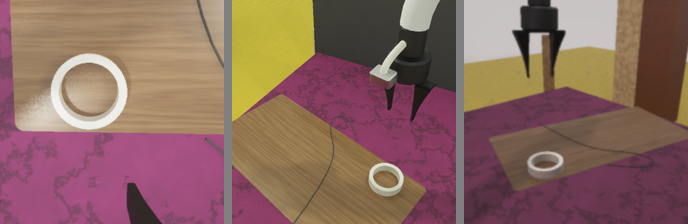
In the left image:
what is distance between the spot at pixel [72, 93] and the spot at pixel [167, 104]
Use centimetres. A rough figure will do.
13 centimetres

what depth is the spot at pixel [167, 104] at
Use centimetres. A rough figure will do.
39 centimetres

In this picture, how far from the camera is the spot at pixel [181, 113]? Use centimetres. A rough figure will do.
39 centimetres

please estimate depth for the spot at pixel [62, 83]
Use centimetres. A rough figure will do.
37 centimetres

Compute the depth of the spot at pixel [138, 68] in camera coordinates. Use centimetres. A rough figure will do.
37 centimetres

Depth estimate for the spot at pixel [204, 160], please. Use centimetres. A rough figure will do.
41 centimetres

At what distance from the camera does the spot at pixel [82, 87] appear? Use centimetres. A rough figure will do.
38 centimetres

